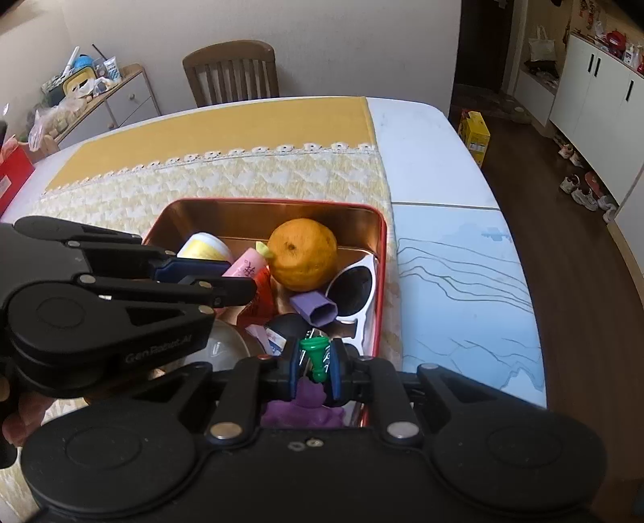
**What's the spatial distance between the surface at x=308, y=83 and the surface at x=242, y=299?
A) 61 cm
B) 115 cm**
B)

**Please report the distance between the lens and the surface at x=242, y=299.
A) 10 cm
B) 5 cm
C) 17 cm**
C)

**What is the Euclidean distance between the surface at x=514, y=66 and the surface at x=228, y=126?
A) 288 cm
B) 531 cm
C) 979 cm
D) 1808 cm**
A)

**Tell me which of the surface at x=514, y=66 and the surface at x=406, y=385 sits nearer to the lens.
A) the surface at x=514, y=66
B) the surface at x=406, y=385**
B)

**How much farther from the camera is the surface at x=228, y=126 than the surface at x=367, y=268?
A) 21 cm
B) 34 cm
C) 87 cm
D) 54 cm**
A)

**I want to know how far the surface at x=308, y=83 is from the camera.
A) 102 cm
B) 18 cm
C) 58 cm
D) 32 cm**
A)

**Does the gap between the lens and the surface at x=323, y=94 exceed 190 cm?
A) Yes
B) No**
B)

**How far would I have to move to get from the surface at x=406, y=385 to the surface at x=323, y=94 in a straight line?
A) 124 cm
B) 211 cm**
A)

